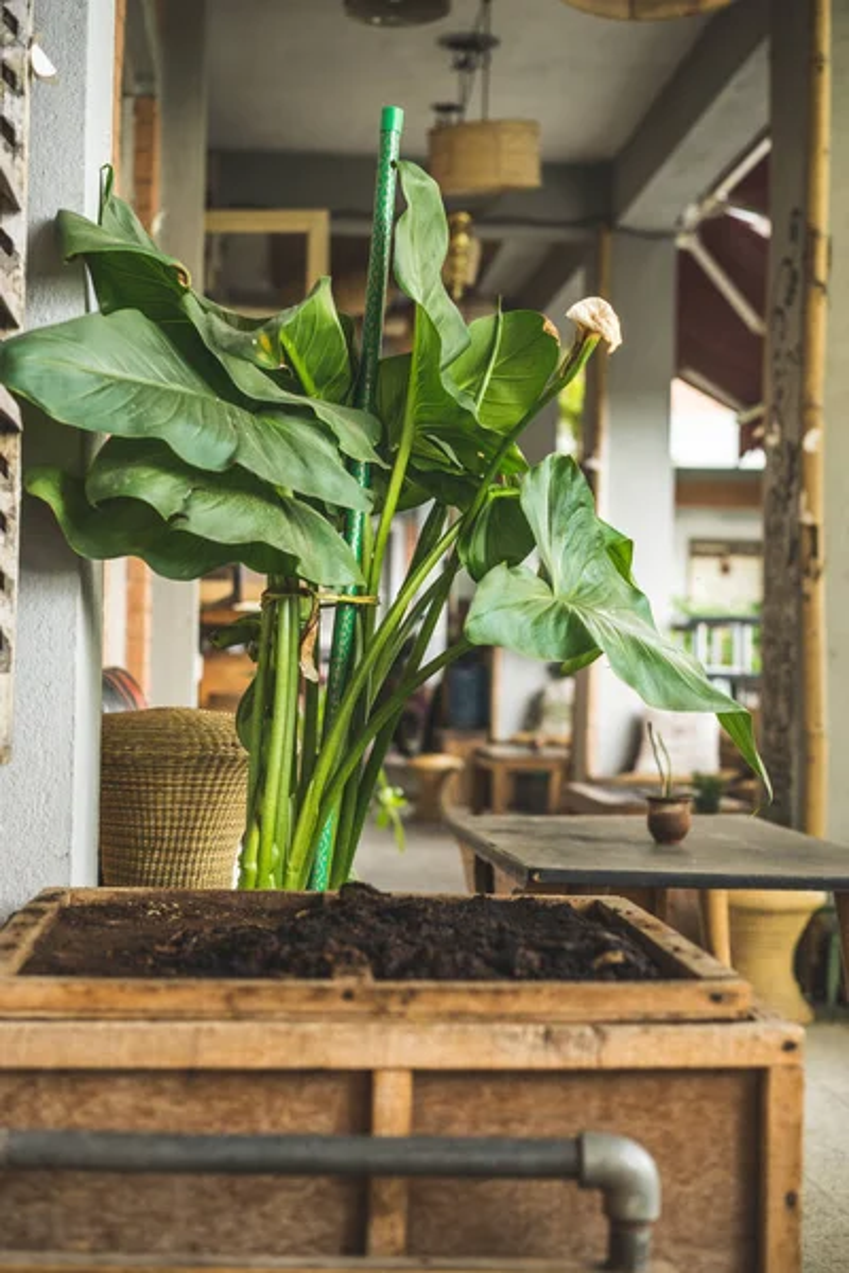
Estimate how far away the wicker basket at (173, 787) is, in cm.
240.6
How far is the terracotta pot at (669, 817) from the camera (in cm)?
345.3
